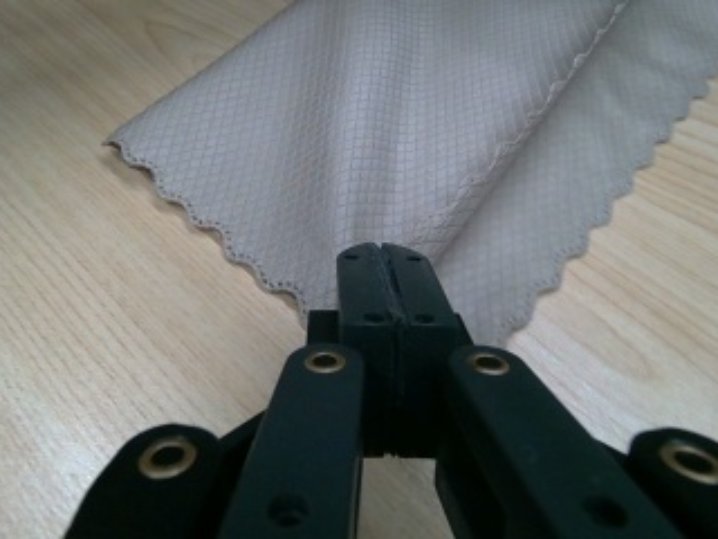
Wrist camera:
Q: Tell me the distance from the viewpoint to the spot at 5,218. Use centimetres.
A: 13.2 cm
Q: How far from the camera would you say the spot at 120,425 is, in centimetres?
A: 10.3 cm
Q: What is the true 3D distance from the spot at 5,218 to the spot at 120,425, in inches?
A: 2.9 in
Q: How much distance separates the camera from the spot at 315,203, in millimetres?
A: 119 mm
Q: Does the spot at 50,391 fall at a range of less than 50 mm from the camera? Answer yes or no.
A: No
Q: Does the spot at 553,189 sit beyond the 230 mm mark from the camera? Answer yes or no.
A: No
